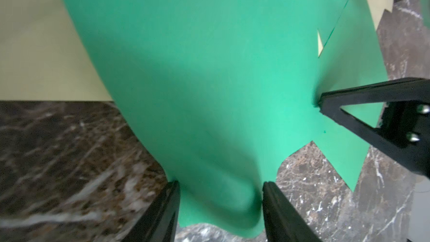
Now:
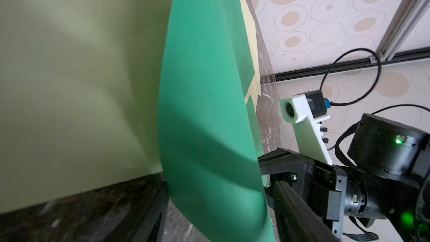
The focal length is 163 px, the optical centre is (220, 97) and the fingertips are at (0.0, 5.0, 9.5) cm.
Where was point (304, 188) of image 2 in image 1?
out of view
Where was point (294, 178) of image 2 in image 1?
[425, 111]
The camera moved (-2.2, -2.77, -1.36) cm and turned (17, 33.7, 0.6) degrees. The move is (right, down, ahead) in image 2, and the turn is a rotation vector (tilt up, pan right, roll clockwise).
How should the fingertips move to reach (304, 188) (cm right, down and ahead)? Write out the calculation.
Match in image 1: out of view, so can't triangulate
Depth by eye ~ 17.3 cm
Right of the camera ~ 9.1 cm
Down from the camera ~ 9.1 cm
From the fingertips = (right, down, depth) - fingertips = (9.1, 9.1, 17.3) - (0.0, 5.0, 9.5) = (9.1, 4.1, 7.8) cm
Between the fingers? no
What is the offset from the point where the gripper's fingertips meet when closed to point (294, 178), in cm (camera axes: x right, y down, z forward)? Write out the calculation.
Match in image 1: (425, 111)
Lens distortion: small, but non-square pixels can throw off triangulation
Depth by eye ~ 17.6 cm
Right of the camera ~ 8.1 cm
Down from the camera ~ 8.3 cm
From the fingertips = (right, down, depth) - fingertips = (8.1, 8.3, 17.6) - (0.0, 5.0, 9.5) = (8.1, 3.3, 8.1) cm
Between the fingers? no
